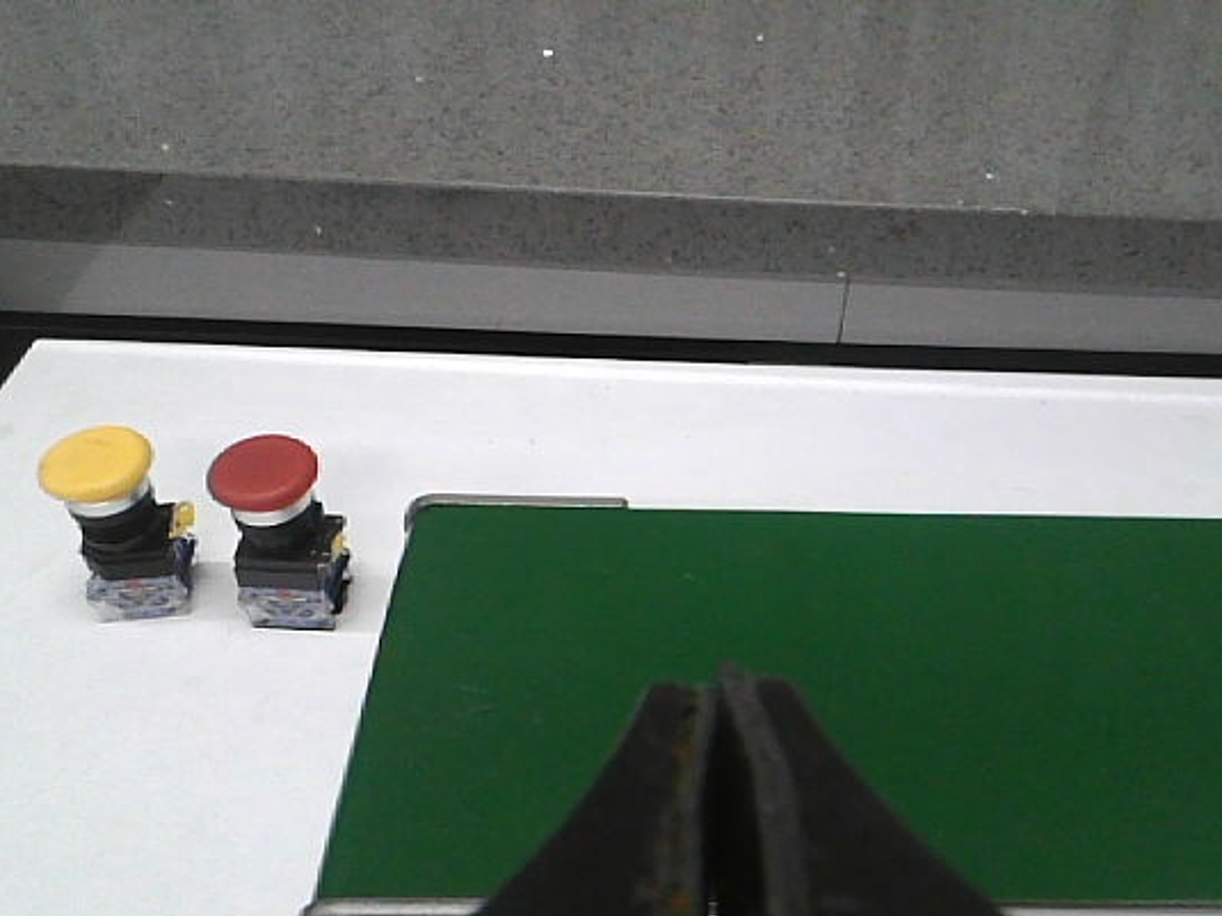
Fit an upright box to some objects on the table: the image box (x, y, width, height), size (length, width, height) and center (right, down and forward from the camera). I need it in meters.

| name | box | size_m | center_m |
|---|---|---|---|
| black plastic part | [235, 503, 110, 86] | [0.040, 0.019, 0.053] | [-0.119, 0.045, 0.445] |
| black plastic part | [75, 491, 101, 89] | [0.033, 0.018, 0.052] | [-0.179, 0.041, 0.452] |

